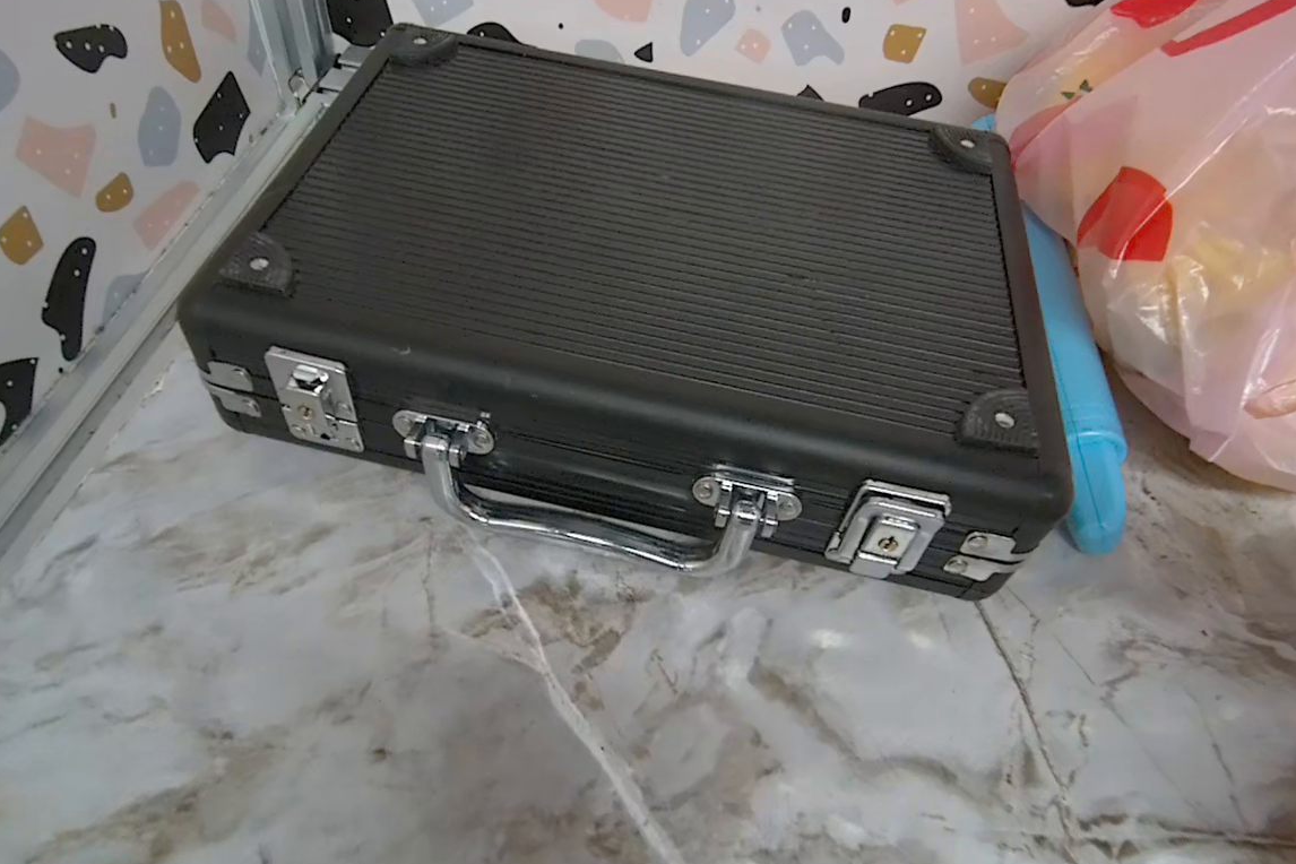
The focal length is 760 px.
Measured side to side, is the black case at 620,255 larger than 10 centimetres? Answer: yes
